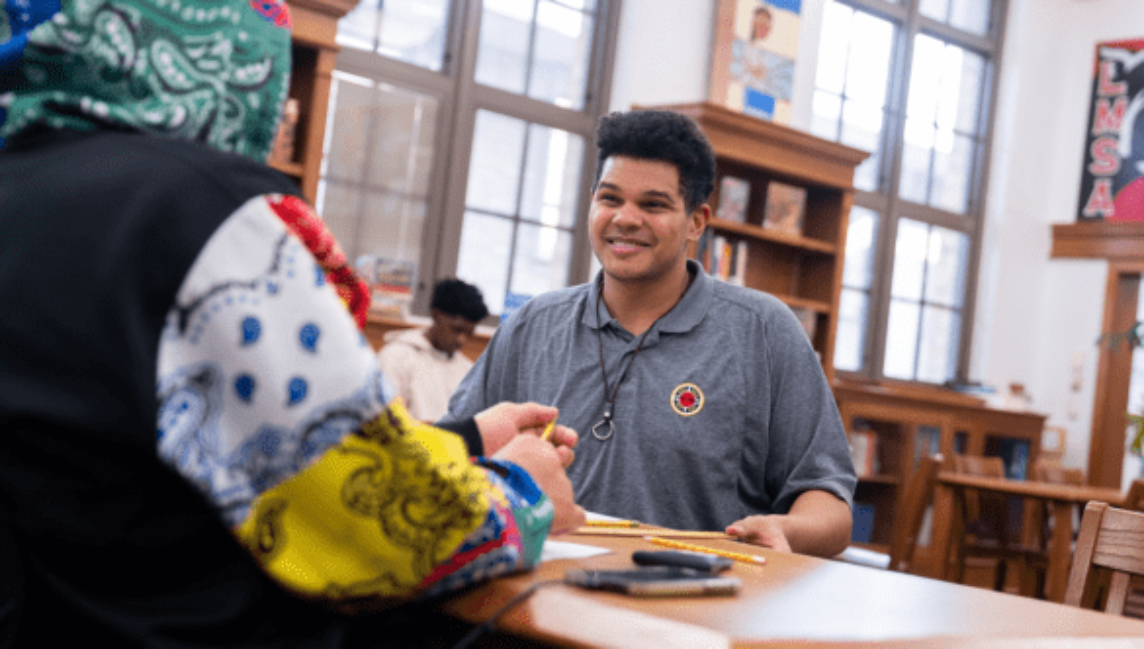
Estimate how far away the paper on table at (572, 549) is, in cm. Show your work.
Edge pixels: (540, 556), (611, 551)
True size across the view ≈ 7.8 cm
Apparent size = √((611 - 540)² + (556 - 551)²) = 71 px
Focal length ≈ 1140 px
Depth = focal length × true size / apparent size = 1140 × 7.8 / 71 = 125.2 cm
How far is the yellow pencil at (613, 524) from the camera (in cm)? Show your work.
Edge pixels: (586, 523), (640, 524)
True size across the view ≈ 7.8 cm
Apparent size = √((640 - 586)² + (524 - 523)²) = 54 px
Depth = focal length × true size / apparent size = 1140 × 7.8 / 54 = 164.7 cm
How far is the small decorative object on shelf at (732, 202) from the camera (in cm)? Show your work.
Edge pixels: (736, 177), (730, 221)
True size across the view ≈ 23.4 cm
Apparent size = √((736 - 730)² + (221 - 177)²) = 44 px
Depth = focal length × true size / apparent size = 1140 × 23.4 / 44 = 606.3 cm
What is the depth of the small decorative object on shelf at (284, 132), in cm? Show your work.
Edge pixels: (290, 97), (279, 167)
True size across the view ≈ 26.8 cm
Apparent size = √((290 - 279)² + (167 - 97)²) = 71 px
Depth = focal length × true size / apparent size = 1140 × 26.8 / 71 = 430.3 cm
